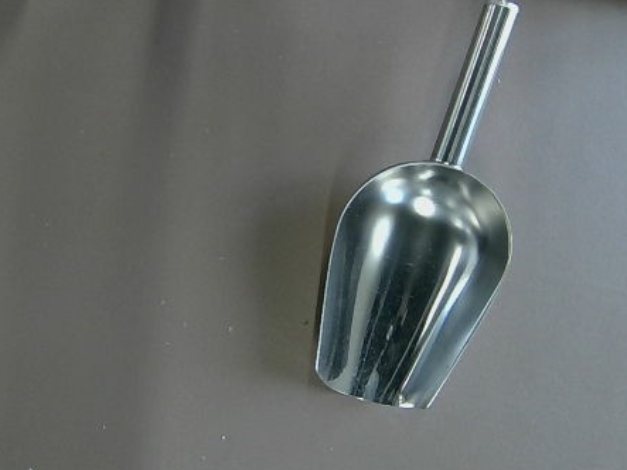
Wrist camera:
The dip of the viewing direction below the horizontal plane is 82°.
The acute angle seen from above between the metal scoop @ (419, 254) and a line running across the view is 74°.
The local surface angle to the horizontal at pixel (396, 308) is 9°.
